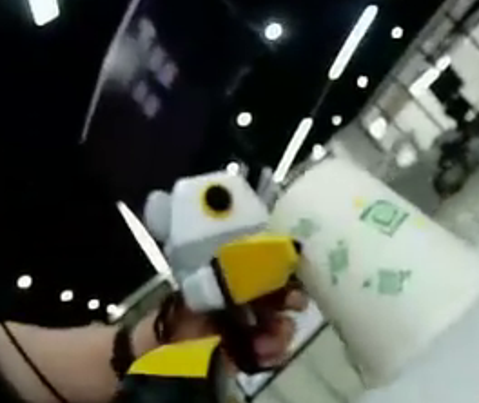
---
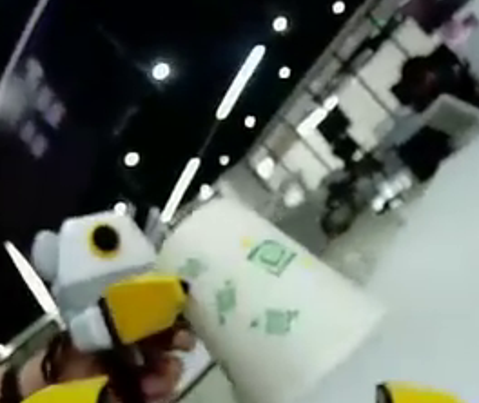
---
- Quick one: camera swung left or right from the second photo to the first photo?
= left
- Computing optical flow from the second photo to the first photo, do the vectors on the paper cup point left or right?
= right
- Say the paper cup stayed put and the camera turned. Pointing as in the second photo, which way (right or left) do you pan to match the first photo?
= left
